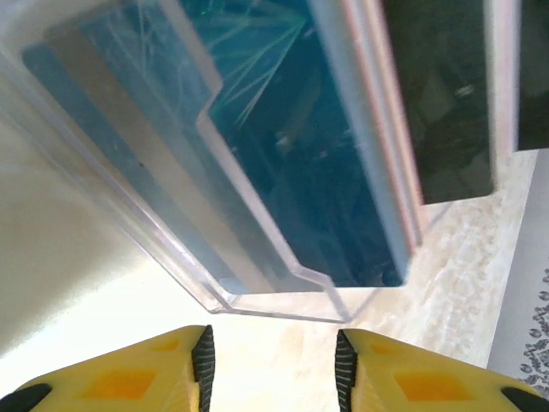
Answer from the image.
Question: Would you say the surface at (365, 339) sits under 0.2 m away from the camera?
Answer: Yes

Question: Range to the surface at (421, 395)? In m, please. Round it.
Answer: The camera sees the surface at (421, 395) at a depth of 0.07 m.

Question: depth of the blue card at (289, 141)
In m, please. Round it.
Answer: Judging by eye, the blue card at (289, 141) is 0.07 m from the camera.

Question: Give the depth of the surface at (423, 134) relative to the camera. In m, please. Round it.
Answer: The surface at (423, 134) sits 0.10 m from the camera.

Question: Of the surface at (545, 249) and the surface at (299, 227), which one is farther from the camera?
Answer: Of the surface at (299, 227) and the surface at (545, 249), the more remote from the camera is the surface at (545, 249).

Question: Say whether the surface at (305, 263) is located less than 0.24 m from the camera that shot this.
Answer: Yes

